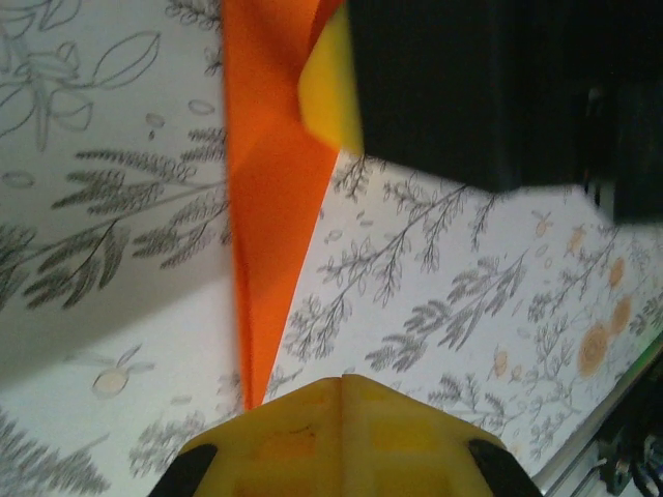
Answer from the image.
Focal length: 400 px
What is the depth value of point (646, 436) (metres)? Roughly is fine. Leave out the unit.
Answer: 0.33
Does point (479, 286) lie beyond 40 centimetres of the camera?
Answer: no
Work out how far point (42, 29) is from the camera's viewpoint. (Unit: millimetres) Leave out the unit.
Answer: 92
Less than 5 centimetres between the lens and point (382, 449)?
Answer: no
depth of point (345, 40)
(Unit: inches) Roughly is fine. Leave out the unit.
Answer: 4
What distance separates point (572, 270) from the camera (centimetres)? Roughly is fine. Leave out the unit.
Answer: 24
